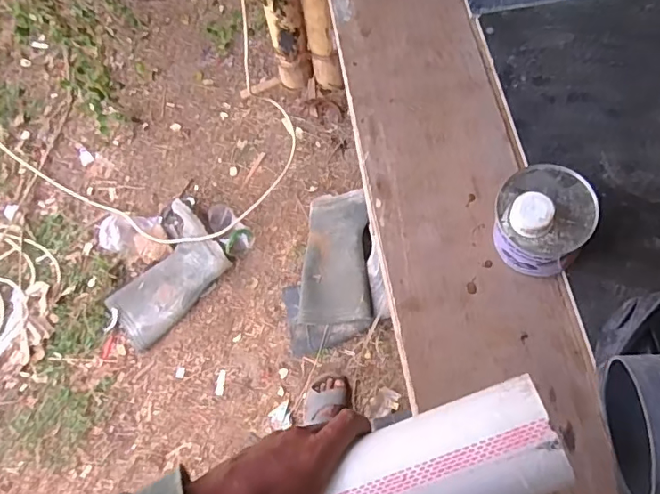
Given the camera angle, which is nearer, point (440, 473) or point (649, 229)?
point (440, 473)

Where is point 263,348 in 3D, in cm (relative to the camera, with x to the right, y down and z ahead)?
(-18.0, 27.6, 146.7)

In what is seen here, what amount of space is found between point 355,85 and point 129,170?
4.016 feet

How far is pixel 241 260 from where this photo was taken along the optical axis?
1562 millimetres

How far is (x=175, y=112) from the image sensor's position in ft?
5.724

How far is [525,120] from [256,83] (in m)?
1.226

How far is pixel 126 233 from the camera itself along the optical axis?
1605 mm

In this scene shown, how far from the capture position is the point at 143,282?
1568 millimetres

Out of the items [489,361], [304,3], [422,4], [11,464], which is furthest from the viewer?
[11,464]

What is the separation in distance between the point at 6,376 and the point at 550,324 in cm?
150.5

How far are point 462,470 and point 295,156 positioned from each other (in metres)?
1.347

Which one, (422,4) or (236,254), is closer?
(422,4)

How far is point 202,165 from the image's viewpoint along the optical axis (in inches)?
66.36

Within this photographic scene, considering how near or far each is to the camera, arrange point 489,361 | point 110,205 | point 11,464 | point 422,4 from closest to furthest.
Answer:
point 489,361
point 422,4
point 11,464
point 110,205

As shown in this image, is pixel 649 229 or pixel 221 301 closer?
pixel 649 229

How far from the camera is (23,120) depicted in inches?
71.22

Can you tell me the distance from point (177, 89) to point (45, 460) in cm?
114.7

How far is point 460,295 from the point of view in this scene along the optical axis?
0.603 meters

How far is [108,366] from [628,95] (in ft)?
4.737

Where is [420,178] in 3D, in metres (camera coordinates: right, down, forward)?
(0.117, -0.088, 0.659)

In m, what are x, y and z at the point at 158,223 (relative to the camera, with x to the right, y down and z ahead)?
(-0.521, -0.073, 1.630)

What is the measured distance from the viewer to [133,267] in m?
1.587

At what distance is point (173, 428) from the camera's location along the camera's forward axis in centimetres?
144.7
